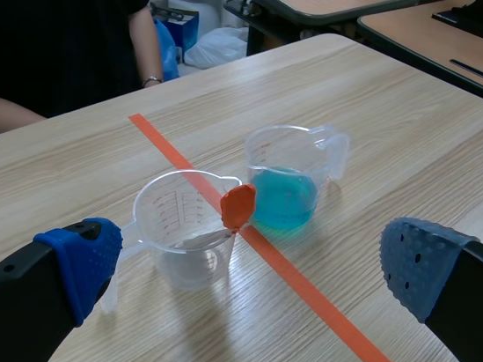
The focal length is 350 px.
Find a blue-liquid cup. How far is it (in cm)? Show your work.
Location: (292, 158)
Edges: (297, 127), (297, 226)
Span in the image = 226 − 127 = 99 px
Actual span ≈ 11.1 cm
Depth = focal length × actual span / span in the image = 350 × 11.1 / 99 = 39.2 cm
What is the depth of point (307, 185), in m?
0.35
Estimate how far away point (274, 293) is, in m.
0.34
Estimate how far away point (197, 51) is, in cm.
230.0
